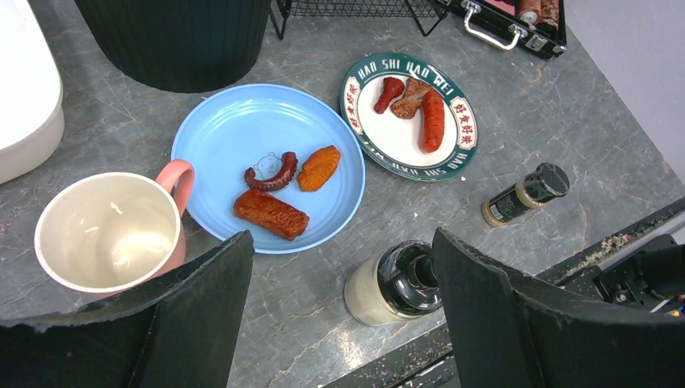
If I poke the pink-handled mug on its right side, will it slide toward the centre of the photo?
Answer:
No.
If the pink-handled mug were pushed a little toward the right edge of the frame, would it get farther from the centre?
Answer:
No.
Sorting the round lid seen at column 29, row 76 and the pink-handled mug by pixel row counted from the top, smallest first, which ends up first in the list: the pink-handled mug or the round lid?
Answer:
The round lid.
If you stood in front of the camera looking at it, would the round lid be on your right?
Answer:
Yes.
